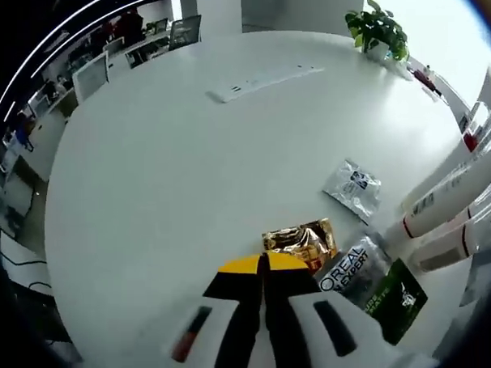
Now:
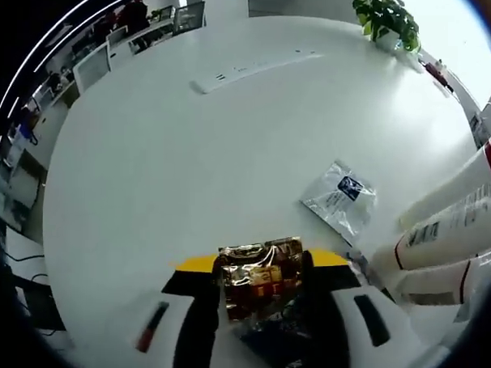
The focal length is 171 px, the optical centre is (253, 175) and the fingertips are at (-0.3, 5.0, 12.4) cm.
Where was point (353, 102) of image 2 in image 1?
[353, 111]
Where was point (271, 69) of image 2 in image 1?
[279, 83]
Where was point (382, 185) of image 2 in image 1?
[383, 179]
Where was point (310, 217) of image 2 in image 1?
[332, 203]
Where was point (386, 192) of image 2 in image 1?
[387, 184]
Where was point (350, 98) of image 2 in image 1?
[350, 107]
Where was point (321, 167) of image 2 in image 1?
[334, 164]
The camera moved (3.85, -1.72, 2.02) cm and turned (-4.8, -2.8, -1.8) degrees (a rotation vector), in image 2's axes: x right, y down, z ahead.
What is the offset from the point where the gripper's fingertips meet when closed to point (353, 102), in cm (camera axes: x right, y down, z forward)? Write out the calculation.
In image 1: (353, 111)
Lens distortion: too large to triangulate
Depth ≈ 20.7 cm
Right of the camera ≈ 15.0 cm
Down from the camera ≈ -10.9 cm
From the fingertips = (right, down, depth) − fingertips = (15.0, -10.9, 20.7) − (-0.3, 5.0, 12.4) = (15.3, -15.9, 8.3) cm
Between the fingers? no
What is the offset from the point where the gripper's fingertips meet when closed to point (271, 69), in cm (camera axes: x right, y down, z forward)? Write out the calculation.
In image 1: (279, 83)
Lens distortion: too large to triangulate
Depth ≈ 25.0 cm
Right of the camera ≈ 3.0 cm
Down from the camera ≈ -17.9 cm
From the fingertips = (right, down, depth) − fingertips = (3.0, -17.9, 25.0) − (-0.3, 5.0, 12.4) = (3.3, -22.9, 12.6) cm
Between the fingers? no
